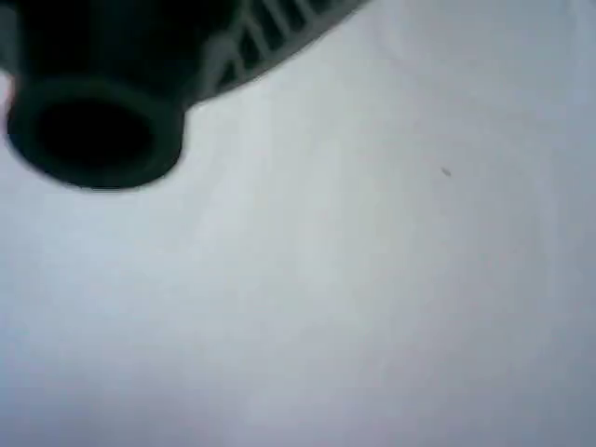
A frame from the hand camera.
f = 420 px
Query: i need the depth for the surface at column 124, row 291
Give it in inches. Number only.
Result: 8.0
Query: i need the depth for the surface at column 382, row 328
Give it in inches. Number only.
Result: 8.3
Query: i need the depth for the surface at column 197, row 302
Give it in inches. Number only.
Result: 8.1
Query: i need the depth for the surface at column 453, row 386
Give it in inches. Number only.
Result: 8.9
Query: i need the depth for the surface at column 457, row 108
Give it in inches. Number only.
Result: 6.3
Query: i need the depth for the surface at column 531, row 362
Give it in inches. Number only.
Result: 8.5
